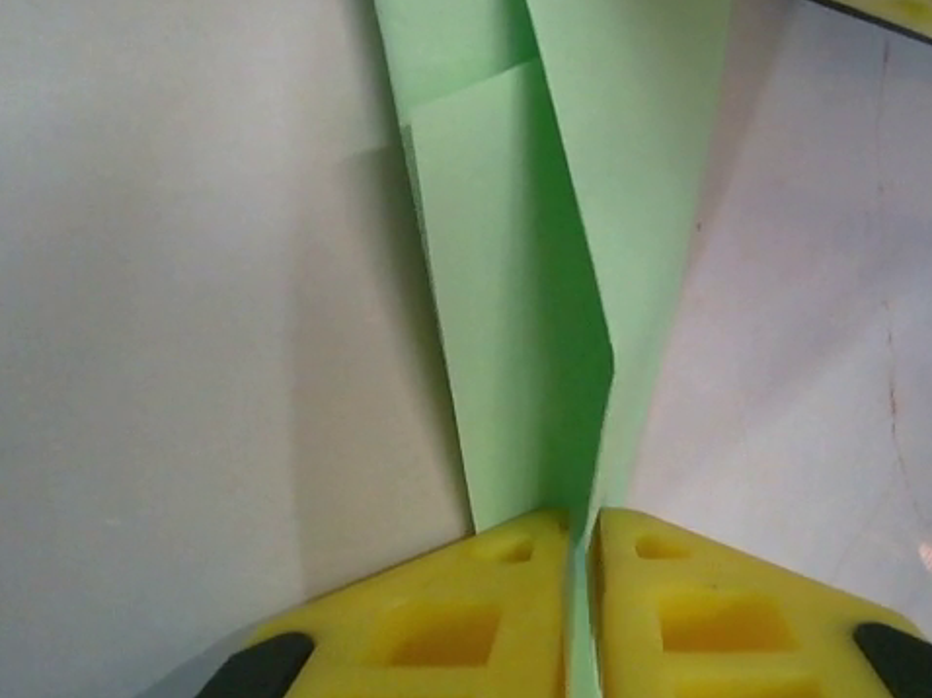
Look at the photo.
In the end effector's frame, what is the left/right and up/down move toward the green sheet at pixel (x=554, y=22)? 0.3 centimeters to the left; 6.1 centimeters up
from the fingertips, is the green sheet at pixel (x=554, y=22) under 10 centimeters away yes
